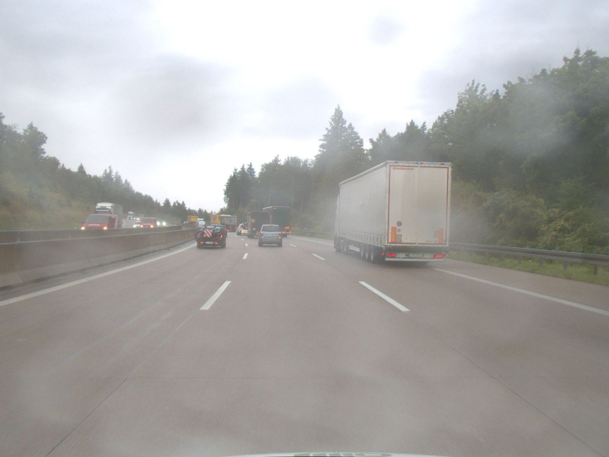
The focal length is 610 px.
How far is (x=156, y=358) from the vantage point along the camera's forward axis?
7292 millimetres

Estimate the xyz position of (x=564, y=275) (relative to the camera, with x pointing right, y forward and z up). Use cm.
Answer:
(845, 1988, -145)

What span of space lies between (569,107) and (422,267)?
110 ft

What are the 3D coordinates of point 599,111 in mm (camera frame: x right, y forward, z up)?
(21046, 43578, 7986)

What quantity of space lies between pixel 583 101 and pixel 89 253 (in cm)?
3967

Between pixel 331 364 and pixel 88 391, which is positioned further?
pixel 331 364

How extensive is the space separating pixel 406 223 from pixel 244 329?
14.5 m

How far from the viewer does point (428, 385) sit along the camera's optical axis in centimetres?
601

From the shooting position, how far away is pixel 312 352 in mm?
7592

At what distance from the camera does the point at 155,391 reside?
231 inches

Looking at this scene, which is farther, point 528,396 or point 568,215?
point 568,215

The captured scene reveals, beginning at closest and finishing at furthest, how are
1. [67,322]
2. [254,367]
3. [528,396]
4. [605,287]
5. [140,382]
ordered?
[528,396] < [140,382] < [254,367] < [67,322] < [605,287]

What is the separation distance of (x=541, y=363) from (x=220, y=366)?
366cm

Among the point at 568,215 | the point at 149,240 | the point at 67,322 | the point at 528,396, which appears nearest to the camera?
the point at 528,396

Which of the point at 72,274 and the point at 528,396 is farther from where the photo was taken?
the point at 72,274

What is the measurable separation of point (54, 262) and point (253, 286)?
253 inches

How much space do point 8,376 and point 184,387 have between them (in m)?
1.87

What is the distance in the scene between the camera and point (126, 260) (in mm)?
26725

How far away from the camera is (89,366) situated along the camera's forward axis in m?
6.87

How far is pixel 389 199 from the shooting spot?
2289cm

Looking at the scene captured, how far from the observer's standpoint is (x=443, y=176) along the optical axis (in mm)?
22922

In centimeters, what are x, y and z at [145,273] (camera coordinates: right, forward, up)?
(-522, 2018, -139)

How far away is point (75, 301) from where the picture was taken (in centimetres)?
1260
